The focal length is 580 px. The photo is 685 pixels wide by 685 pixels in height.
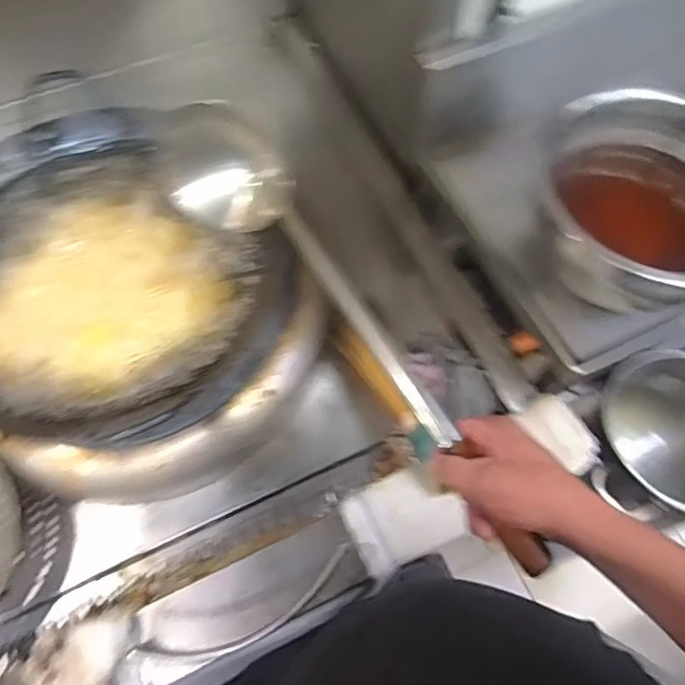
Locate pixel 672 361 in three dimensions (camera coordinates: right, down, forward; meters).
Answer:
(0.557, 0.032, 0.976)

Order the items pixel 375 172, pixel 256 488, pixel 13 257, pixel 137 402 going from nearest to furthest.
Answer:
pixel 137 402, pixel 13 257, pixel 256 488, pixel 375 172

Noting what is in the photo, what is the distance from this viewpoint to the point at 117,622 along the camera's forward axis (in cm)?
60.6

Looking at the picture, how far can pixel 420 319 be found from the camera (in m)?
0.869

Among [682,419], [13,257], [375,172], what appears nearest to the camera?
[13,257]

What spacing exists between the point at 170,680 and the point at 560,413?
0.529 m

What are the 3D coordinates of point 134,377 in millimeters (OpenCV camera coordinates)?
(-223, 37, 620)

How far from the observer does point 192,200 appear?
2.023ft

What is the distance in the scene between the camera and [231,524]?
74.2cm

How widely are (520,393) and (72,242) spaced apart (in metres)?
0.588

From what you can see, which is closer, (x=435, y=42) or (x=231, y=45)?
(x=435, y=42)

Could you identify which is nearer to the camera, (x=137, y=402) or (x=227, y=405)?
(x=137, y=402)

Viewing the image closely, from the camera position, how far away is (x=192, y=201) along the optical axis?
61.7cm

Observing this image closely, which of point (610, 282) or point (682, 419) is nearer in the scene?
point (610, 282)

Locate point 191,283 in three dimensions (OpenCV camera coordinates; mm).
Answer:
(-177, -69, 676)

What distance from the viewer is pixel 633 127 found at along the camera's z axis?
2.342 ft

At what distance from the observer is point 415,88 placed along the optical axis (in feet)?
2.458

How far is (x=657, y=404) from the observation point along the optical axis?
102.1 cm

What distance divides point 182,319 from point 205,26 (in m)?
0.692

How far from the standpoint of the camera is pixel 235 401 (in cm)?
73.2

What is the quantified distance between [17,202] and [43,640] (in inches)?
19.86

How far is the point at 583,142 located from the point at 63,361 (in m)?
0.694

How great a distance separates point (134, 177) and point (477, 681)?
2.198 feet
